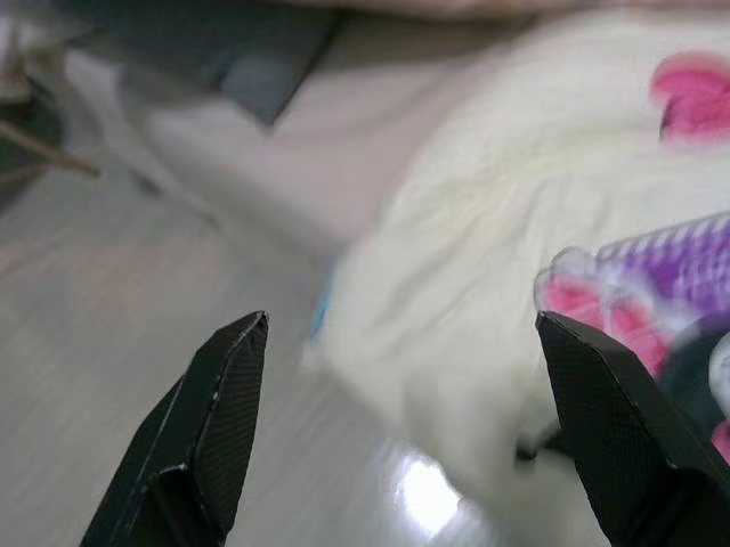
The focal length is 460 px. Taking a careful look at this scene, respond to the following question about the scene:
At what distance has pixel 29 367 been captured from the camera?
933 millimetres

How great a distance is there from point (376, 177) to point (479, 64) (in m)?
0.14

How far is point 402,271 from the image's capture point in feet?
1.05

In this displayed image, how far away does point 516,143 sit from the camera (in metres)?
0.35

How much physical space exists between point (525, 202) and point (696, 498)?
27.8cm

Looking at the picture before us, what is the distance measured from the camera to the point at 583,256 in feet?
0.95

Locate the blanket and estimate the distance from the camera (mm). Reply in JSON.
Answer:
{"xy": [455, 229], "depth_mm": 327}

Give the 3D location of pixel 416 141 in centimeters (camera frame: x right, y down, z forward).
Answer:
(4.7, -11.5, 42.1)

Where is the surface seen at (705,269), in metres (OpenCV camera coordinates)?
(0.196, 0.001, 0.265)

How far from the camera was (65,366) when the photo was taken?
918mm

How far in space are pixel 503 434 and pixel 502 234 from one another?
131 millimetres

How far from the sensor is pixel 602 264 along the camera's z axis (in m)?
0.28

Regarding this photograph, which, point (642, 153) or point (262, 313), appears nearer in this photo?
point (262, 313)

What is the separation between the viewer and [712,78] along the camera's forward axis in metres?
0.34

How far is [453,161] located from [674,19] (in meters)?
0.19

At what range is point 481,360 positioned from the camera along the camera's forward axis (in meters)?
0.28

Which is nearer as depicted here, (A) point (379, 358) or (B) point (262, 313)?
(B) point (262, 313)
